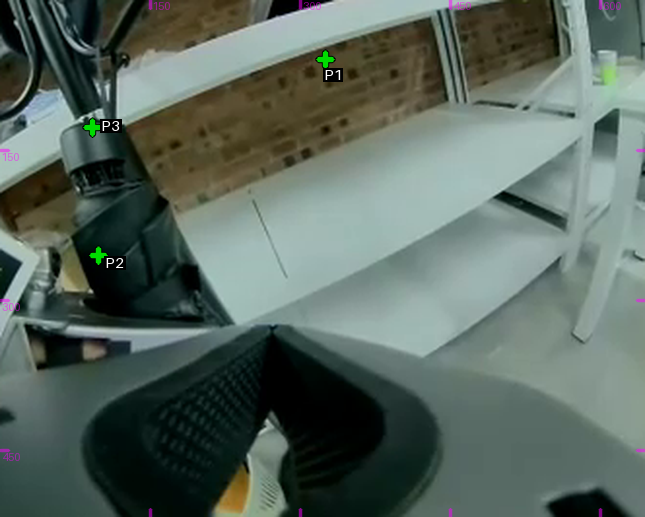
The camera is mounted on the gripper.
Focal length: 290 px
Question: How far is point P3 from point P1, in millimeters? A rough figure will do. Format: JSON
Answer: {"estimate_mm": 1055}

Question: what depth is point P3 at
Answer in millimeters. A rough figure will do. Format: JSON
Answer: {"estimate_mm": 134}

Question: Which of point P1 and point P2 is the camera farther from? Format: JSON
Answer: {"estimate": "point P1"}

